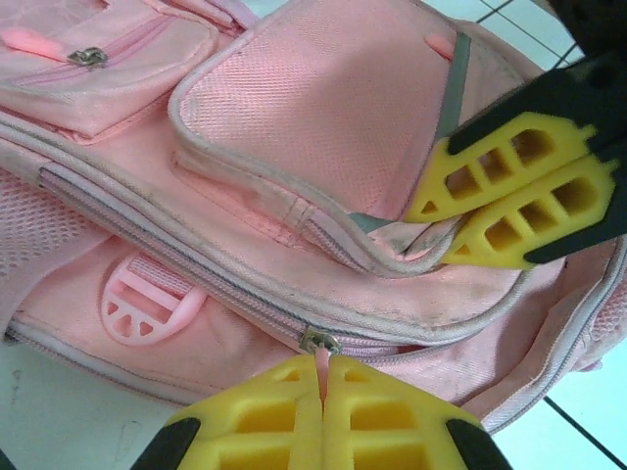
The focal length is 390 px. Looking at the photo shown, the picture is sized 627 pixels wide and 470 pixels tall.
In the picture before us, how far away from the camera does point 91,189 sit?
0.119 m

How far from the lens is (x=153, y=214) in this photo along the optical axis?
12.3 cm

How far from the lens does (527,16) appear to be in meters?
0.493

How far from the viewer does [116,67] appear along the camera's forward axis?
0.154 metres

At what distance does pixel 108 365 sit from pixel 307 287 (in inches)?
2.75

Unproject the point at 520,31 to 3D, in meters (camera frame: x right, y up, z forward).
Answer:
(0.253, 0.249, 0.464)

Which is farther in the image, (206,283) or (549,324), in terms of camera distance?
(549,324)

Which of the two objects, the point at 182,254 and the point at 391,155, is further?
the point at 391,155

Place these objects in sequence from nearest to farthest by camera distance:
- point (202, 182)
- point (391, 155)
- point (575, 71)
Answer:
1. point (575, 71)
2. point (202, 182)
3. point (391, 155)

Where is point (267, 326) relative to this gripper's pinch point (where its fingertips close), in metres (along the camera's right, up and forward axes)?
(-0.016, 0.005, 0.034)

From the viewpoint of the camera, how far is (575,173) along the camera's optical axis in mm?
114

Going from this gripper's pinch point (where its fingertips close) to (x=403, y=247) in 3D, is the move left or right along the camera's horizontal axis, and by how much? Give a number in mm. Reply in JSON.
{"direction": "right", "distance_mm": 31}

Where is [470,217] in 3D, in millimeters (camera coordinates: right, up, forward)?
(57, 7, 138)

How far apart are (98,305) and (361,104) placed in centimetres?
14.4

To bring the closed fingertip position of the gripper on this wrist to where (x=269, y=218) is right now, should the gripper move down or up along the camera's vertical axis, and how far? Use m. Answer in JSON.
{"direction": "up", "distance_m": 0.041}

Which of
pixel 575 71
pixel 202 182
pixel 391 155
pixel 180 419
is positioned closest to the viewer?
pixel 180 419

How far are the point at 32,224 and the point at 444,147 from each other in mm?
136

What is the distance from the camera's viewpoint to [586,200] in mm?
116

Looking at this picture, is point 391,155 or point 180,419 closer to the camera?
point 180,419

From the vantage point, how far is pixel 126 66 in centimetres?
15.6

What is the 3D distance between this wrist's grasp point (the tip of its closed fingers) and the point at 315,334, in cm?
3.0

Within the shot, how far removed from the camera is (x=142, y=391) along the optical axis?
4.94 inches

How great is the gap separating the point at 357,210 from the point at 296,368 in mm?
81

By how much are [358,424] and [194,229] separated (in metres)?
0.081

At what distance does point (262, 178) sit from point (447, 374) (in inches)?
3.89

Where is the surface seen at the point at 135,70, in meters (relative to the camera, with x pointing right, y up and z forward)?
(-0.071, 0.068, 0.155)

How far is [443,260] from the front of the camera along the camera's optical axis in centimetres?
14.5
